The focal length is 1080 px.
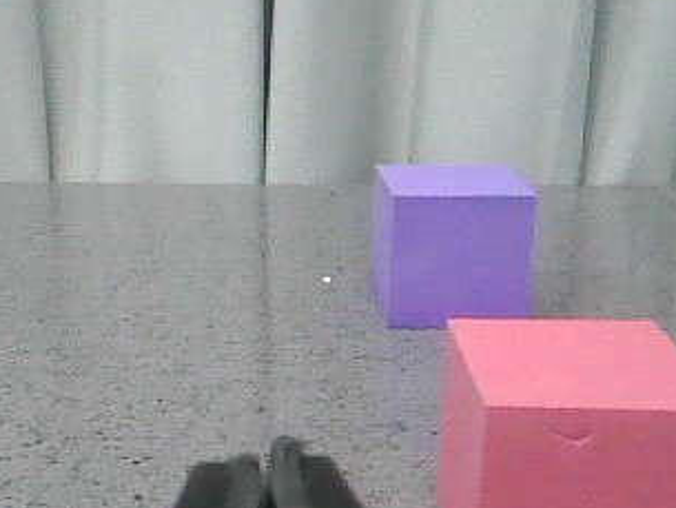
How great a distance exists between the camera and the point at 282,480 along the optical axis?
11.4 cm

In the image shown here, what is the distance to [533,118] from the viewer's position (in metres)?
0.718

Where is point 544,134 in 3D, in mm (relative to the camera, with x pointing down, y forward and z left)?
(-78, 720, -133)

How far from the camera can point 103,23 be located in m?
0.691

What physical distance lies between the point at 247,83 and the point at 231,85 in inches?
0.40

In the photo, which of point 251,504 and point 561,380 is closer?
point 251,504

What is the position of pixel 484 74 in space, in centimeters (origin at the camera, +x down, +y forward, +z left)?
(-11.5, 71.0, -9.3)

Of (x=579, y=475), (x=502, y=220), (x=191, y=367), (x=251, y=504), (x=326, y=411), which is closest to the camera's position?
(x=251, y=504)

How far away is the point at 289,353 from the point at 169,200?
263 mm

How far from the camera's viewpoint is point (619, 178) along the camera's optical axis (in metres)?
0.739

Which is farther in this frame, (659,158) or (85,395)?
(659,158)

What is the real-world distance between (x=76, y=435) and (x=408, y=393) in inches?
4.86

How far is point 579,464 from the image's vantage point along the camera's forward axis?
264mm

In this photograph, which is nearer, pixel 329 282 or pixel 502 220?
pixel 502 220

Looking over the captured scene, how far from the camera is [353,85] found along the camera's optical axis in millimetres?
716

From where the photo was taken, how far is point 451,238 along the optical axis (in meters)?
0.462

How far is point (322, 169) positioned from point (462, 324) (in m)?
0.426

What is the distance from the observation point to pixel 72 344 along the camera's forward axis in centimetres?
44.3

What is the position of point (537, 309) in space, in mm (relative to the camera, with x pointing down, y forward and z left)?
(25, 500, -90)

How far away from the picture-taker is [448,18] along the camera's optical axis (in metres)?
0.699

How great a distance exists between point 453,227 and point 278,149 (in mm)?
275

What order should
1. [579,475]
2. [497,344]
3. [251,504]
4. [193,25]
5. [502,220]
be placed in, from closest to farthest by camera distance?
[251,504], [579,475], [497,344], [502,220], [193,25]

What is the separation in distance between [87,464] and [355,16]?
427 mm
